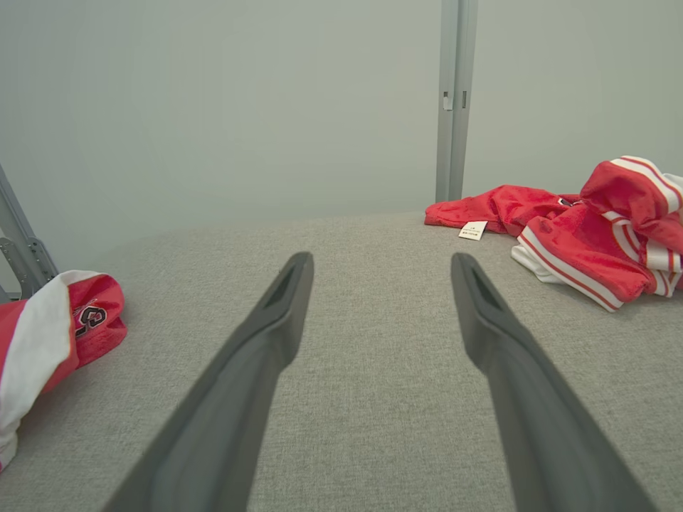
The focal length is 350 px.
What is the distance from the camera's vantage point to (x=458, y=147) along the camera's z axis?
76.1cm

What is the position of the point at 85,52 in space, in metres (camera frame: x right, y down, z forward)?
(-0.501, -0.399, 0.687)

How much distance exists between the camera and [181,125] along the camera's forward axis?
75.2 cm

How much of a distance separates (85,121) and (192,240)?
1.661 feet

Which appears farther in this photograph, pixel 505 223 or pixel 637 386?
pixel 505 223

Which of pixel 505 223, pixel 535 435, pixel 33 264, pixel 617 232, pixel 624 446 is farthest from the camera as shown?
pixel 33 264

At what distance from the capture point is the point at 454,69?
68.3 cm

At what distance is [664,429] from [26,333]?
419 millimetres

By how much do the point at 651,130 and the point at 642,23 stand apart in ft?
0.765

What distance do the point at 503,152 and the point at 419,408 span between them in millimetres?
712

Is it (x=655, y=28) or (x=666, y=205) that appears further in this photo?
(x=655, y=28)

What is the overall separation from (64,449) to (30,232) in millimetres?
891

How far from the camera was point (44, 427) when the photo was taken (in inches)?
9.79

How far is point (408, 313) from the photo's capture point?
30.1 centimetres

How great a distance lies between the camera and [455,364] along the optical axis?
0.250 m

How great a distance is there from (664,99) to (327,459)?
987mm

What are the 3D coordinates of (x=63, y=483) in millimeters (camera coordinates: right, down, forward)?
(-167, 137, 217)

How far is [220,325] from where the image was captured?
0.315m

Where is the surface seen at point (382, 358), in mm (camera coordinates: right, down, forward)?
(31, 77, 263)

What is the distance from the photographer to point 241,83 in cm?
70.8

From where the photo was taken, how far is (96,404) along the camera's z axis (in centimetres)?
26.0

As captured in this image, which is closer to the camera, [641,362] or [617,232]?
[641,362]

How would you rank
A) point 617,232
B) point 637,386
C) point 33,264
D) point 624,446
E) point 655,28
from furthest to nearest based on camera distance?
point 33,264
point 655,28
point 617,232
point 637,386
point 624,446
